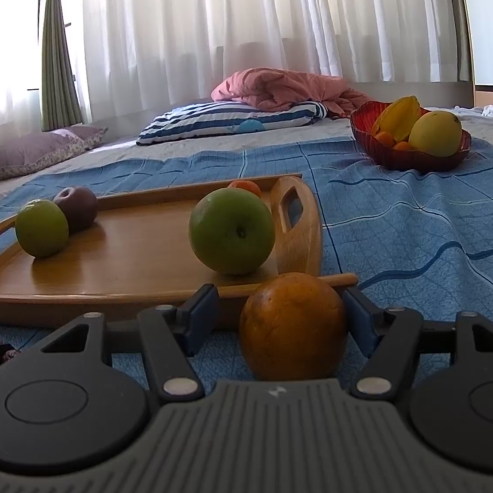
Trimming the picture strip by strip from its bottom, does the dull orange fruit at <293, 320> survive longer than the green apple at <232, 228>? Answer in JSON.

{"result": "no"}

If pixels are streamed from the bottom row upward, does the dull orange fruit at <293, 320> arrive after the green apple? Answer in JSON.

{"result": "no"}

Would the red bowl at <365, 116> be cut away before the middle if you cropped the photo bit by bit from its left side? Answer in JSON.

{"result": "no"}

